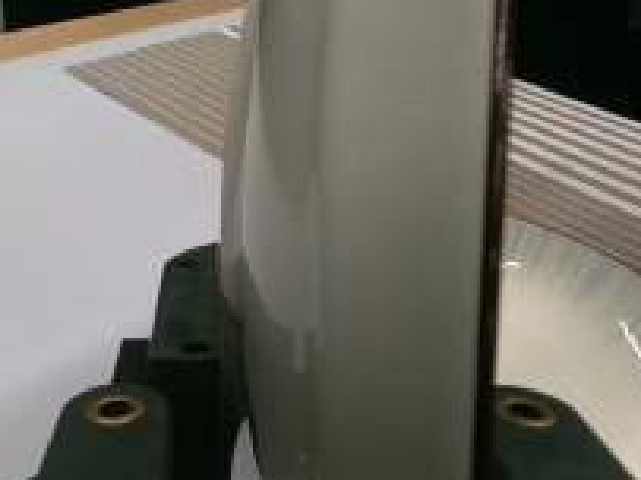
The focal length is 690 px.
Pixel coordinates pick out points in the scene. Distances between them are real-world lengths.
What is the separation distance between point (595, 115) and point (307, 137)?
1.719 ft

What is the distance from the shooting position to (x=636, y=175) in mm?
465

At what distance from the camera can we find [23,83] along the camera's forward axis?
1.392ft

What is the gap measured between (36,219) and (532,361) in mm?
229

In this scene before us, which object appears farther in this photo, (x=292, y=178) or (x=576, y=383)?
(x=576, y=383)

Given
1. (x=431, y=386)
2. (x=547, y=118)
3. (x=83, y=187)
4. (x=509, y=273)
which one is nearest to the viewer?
(x=431, y=386)

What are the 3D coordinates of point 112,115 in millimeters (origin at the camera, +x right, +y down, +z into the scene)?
(-128, -77, 410)

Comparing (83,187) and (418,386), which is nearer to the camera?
(418,386)

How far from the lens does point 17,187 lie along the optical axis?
1.080 ft

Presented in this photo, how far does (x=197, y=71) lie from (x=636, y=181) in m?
0.293

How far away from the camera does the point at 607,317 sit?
0.963 feet

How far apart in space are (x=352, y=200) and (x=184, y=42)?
0.498 m

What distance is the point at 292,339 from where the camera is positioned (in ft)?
0.225

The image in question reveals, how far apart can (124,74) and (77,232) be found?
0.188 meters

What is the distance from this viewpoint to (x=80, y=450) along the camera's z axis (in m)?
0.065

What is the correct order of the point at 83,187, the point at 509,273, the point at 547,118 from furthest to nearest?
the point at 547,118, the point at 83,187, the point at 509,273

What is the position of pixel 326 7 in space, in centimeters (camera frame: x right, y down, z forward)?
(0.0, -2.0, 6.1)

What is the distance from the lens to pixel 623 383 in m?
0.277

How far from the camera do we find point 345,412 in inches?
2.43

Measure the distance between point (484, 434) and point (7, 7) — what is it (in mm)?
1873

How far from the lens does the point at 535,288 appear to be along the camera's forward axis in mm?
307

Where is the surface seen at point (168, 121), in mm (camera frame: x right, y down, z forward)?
(-94, -73, 415)

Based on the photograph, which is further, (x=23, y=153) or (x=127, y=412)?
(x=23, y=153)
